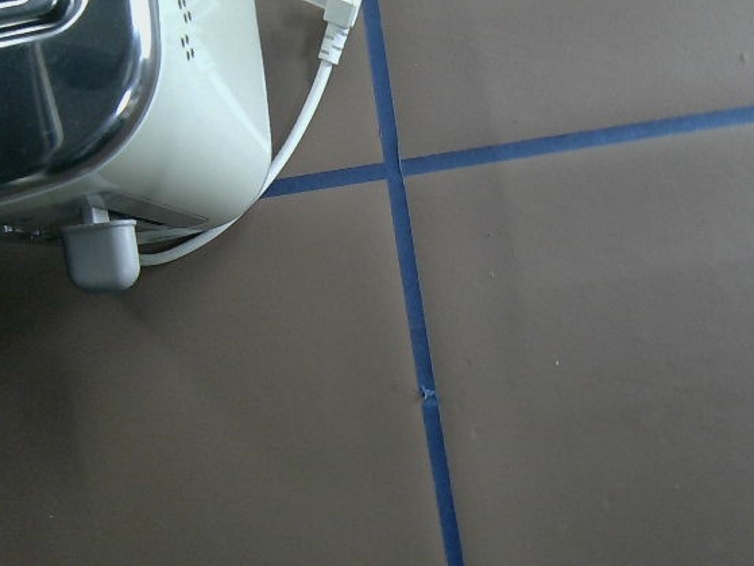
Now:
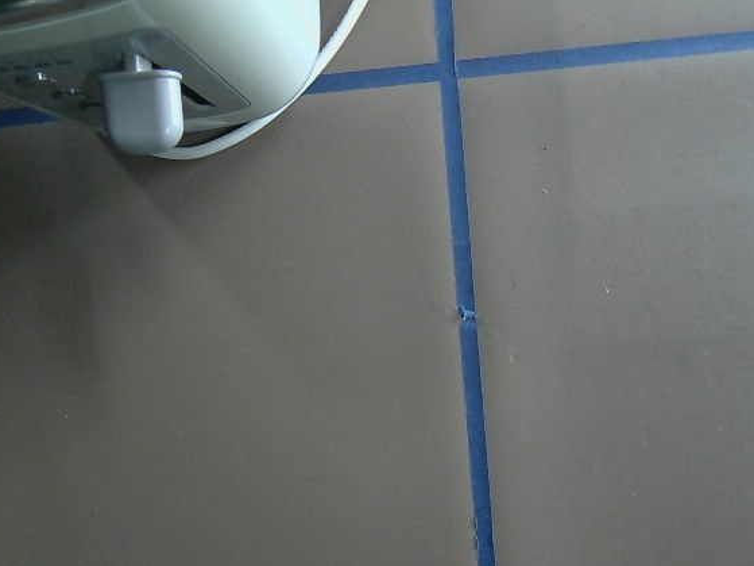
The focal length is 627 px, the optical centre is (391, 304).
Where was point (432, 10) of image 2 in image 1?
[375, 115]
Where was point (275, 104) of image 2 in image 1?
[232, 214]
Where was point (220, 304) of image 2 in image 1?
[193, 399]
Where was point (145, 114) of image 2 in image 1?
[104, 258]
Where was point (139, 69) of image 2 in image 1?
[96, 220]
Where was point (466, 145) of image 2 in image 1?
[415, 236]
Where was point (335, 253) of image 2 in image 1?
[299, 344]
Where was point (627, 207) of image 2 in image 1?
[570, 284]
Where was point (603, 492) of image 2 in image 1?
[570, 556]
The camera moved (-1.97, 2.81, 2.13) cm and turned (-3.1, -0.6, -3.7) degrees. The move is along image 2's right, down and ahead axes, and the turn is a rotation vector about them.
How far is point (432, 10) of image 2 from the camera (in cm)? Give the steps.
Match in image 1: (375, 115)
Lens distortion: small
With the camera's turn undone = (375, 115) rotated by (3.1, 0.6, 3.7) degrees = (395, 77)
Parallax in y = 77 - 10 = 67 px
Pixels from centre = 77 - 304 = -227 px
Depth = (focal length * move down - pixels from centre * move ahead) / parallax = (627 * 2.81 - (-227) * 2.13) / 67 = (1761.87 - (-483.51)) / 67 = 2245.38 / 67 = 33.5 cm
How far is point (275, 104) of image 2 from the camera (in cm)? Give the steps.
Match in image 1: (232, 214)
Lens distortion: small
With the camera's turn undone = (232, 214) rotated by (3.1, 0.6, 3.7) degrees = (245, 169)
Parallax in y = 169 - 104 = 65 px
Pixels from centre = 169 - 304 = -135 px
Depth = (focal length * move down - pixels from centre * move ahead) / parallax = (627 * 2.81 - (-135) * 2.13) / 65 = (1761.87 - (-287.55)) / 65 = 2049.42 / 65 = 31.5 cm
